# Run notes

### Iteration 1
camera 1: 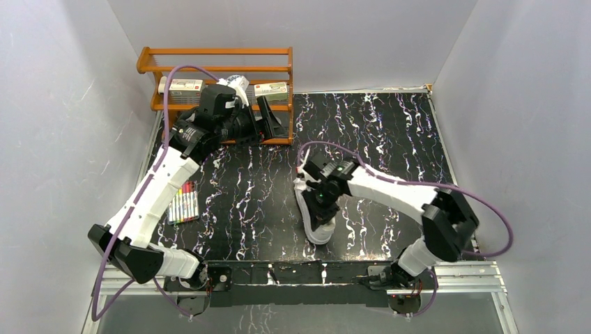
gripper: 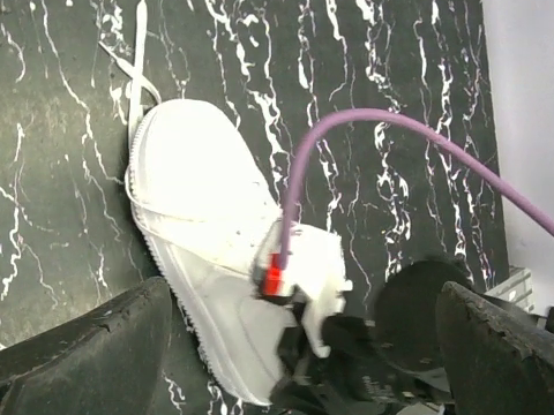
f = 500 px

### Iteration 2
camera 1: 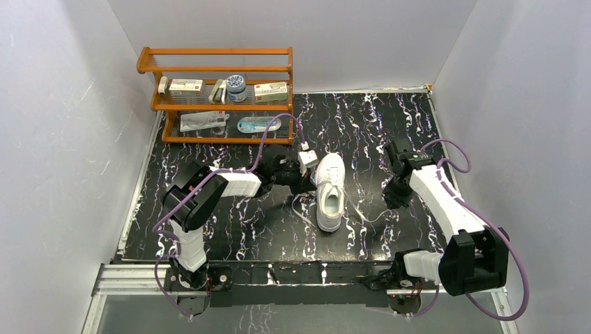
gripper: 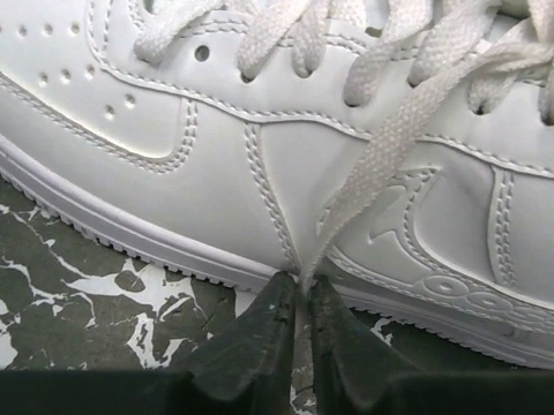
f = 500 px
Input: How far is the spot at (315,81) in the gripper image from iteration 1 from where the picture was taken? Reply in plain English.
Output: Relative to the camera, the spot at (315,81) in the gripper image from iteration 1 sits at a depth of 21.1 inches.
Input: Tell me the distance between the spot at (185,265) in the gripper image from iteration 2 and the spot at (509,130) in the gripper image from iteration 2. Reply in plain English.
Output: Measured point to point, the spot at (185,265) in the gripper image from iteration 2 and the spot at (509,130) in the gripper image from iteration 2 are 4.2 inches apart.
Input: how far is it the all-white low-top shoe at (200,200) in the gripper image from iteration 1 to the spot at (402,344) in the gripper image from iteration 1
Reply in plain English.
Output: A straight line from the all-white low-top shoe at (200,200) in the gripper image from iteration 1 to the spot at (402,344) in the gripper image from iteration 1 would be 9.2 inches long.
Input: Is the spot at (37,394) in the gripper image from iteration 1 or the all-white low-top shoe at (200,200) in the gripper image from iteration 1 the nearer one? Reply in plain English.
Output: Comparing the spot at (37,394) in the gripper image from iteration 1 and the all-white low-top shoe at (200,200) in the gripper image from iteration 1, the smaller distance from the camera belongs to the spot at (37,394) in the gripper image from iteration 1.
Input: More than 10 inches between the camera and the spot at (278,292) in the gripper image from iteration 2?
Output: No.
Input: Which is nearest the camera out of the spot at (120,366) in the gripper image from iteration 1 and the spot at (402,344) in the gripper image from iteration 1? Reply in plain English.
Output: For the spot at (120,366) in the gripper image from iteration 1 versus the spot at (402,344) in the gripper image from iteration 1, closer to the camera is the spot at (120,366) in the gripper image from iteration 1.
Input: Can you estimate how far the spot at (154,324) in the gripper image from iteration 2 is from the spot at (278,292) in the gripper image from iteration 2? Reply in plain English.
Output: A straight line from the spot at (278,292) in the gripper image from iteration 2 to the spot at (154,324) in the gripper image from iteration 2 would be 2.3 inches long.
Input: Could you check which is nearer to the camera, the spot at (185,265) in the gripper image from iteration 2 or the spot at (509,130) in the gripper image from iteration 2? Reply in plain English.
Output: When the spot at (185,265) in the gripper image from iteration 2 and the spot at (509,130) in the gripper image from iteration 2 are compared by distance to the camera, the closer is the spot at (509,130) in the gripper image from iteration 2.
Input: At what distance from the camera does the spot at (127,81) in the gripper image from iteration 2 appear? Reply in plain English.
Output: As far as I can tell, the spot at (127,81) in the gripper image from iteration 2 is 5.0 inches from the camera.
